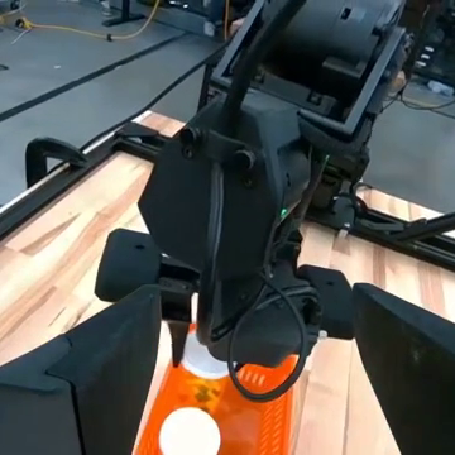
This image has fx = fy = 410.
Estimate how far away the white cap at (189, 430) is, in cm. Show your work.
Actual size ~ 4.4 cm
Edge pixels: (161, 430), (219, 430)
Apparent size = 219 - 161 = 58 px
Depth = focal length * actual size / apparent size = 410 * 4.4 / 58 = 31.1 cm
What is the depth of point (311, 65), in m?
0.20
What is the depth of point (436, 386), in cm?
7.1
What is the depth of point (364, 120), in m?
0.19
